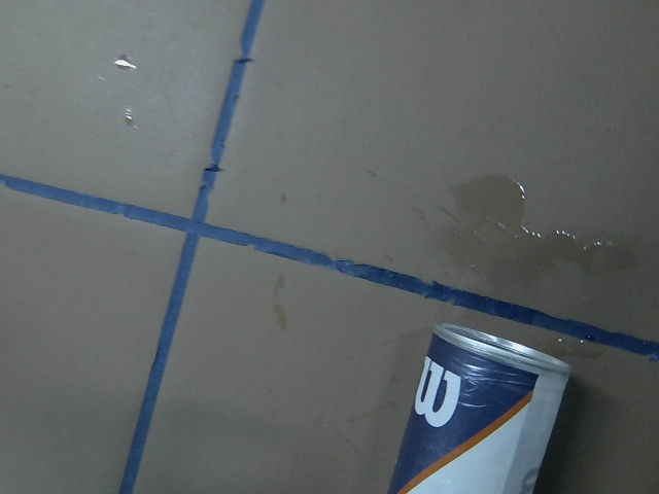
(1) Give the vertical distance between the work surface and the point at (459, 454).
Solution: 0.068 m.
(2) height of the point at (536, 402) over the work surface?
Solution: 0.068 m.
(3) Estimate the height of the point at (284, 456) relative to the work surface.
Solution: 0.000 m.
